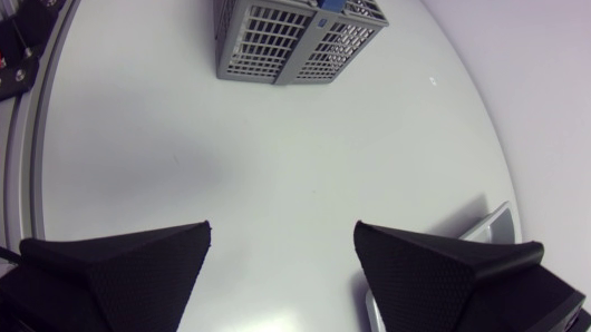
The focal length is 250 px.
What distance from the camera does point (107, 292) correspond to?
0.039 metres

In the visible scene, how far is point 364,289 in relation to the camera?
0.244 meters

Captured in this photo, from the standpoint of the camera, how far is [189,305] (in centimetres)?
17.6

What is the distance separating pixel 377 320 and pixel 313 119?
0.226m

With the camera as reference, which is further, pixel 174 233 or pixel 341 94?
pixel 341 94

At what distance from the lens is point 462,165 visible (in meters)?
0.393

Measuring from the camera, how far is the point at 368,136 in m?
0.312

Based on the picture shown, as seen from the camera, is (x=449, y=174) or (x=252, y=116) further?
(x=449, y=174)

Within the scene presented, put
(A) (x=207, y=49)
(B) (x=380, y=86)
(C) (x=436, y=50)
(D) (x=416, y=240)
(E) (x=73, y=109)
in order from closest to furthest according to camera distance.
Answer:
(D) (x=416, y=240) < (E) (x=73, y=109) < (A) (x=207, y=49) < (B) (x=380, y=86) < (C) (x=436, y=50)

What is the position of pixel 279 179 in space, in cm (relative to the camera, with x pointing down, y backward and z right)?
(1.4, -24.6, -1.6)

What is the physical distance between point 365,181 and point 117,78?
300mm

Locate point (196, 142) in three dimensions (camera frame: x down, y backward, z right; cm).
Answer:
(-2.2, -22.5, -9.2)

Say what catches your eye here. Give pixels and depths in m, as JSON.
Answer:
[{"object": "basket", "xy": [296, 20], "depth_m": 0.192}]

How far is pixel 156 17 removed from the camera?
0.247 metres

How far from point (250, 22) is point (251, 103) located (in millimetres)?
93

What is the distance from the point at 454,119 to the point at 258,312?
1.562 feet

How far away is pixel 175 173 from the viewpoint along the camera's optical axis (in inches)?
8.20

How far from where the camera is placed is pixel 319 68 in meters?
0.279
